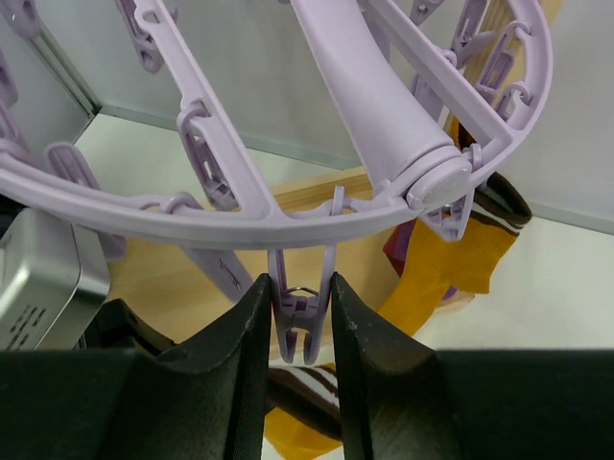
- distance camera to pixel [499, 128]: 15.6 cm
- foreground pick, pixel [609, 135] vs pixel [590, 280]: pixel [609, 135]
- excess range of pixel [468, 331] relative to pixel [224, 339]: 42.2 cm
- pixel [566, 203] distance to camera: 57.4 cm
- d(pixel [566, 203], pixel [554, 140]): 14.0 cm
